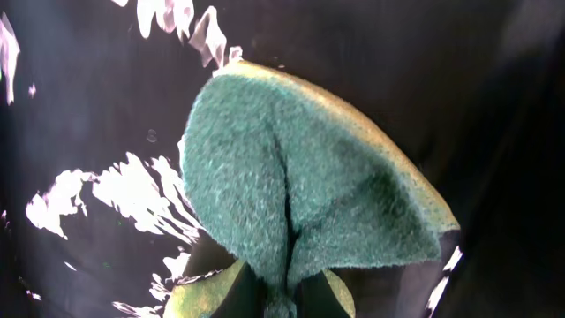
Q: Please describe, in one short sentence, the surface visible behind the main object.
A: The surface is dark and glossy, with bright, wrinkled reflections.
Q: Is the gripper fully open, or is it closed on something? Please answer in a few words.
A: Closed on an object
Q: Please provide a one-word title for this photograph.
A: Sponge
Q: Work out how far the green sponge at 291,191 is from the camera's viewpoint.
A: 8.1 cm
Q: Calculate the distance from the surface at 403,185 to the green sponge at 291,191.
A: 3.3 cm
Q: What's the range from the camera to the spot at 71,105?
A: 9.4 cm
